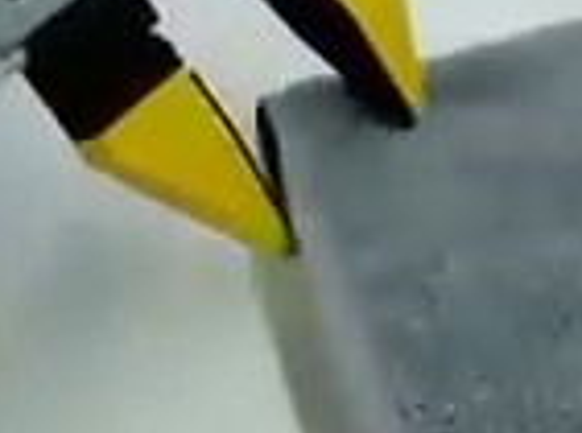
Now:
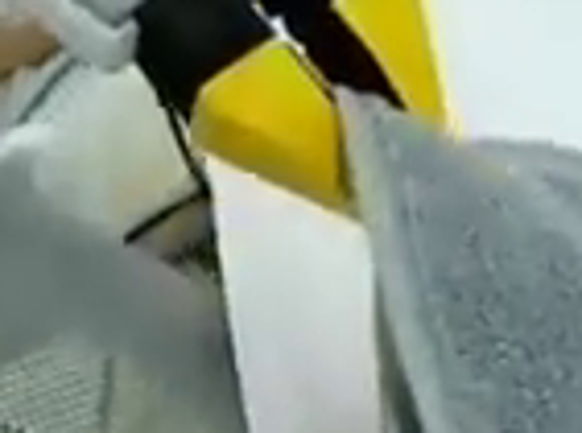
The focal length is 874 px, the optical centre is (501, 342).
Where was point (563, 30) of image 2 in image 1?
out of view
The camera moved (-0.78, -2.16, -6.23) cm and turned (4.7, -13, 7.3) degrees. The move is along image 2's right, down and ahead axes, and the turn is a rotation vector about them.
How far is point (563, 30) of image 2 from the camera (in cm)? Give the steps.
Same point in image 1: out of view, so can't triangulate
Estimated depth ≈ 40.1 cm
